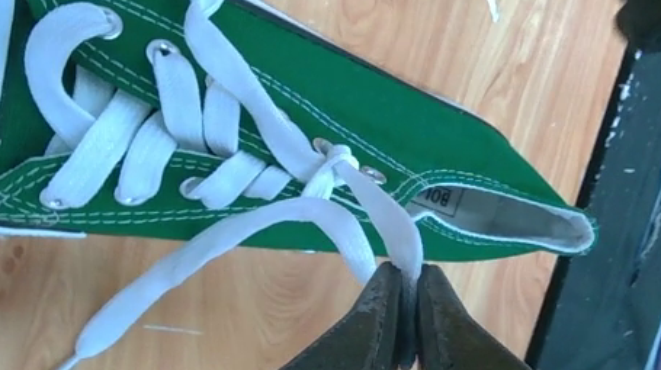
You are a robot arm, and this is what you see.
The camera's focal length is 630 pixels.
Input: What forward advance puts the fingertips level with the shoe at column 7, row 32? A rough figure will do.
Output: 5cm
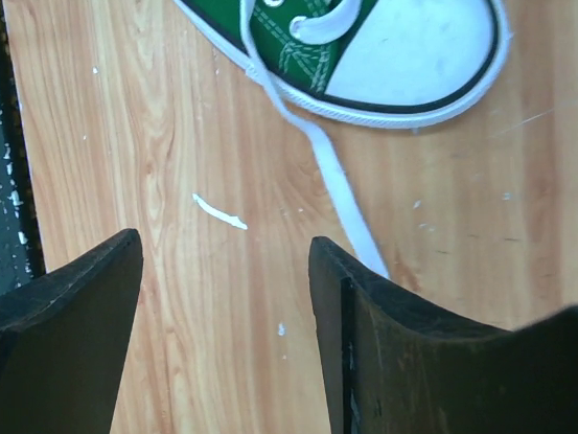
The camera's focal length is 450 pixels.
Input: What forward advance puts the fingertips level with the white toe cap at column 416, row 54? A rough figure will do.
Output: 9cm
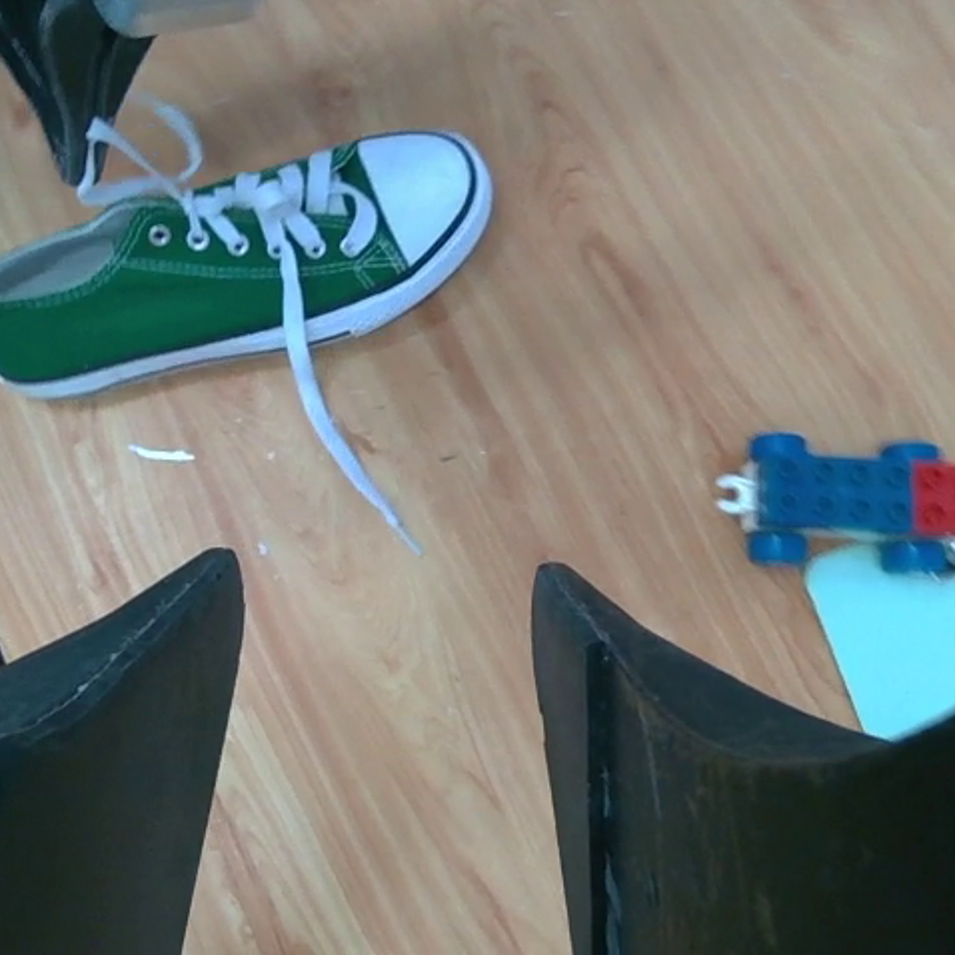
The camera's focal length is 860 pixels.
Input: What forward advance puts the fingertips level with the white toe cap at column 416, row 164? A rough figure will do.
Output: 30cm
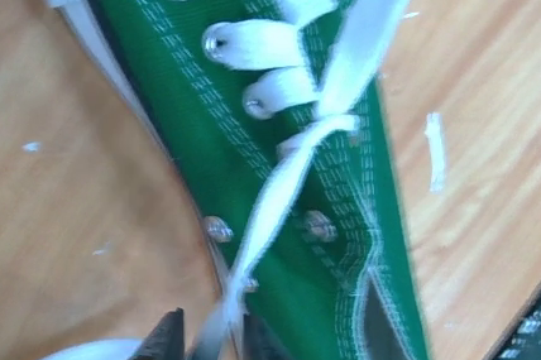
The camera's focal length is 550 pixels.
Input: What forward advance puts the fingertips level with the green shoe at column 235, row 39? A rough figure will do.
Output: 4cm
